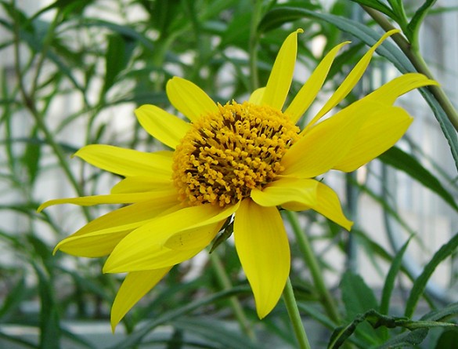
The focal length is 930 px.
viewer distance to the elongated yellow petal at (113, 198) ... 0.190 m
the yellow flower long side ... 0.079 m
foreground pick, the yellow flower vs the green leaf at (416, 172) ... the yellow flower
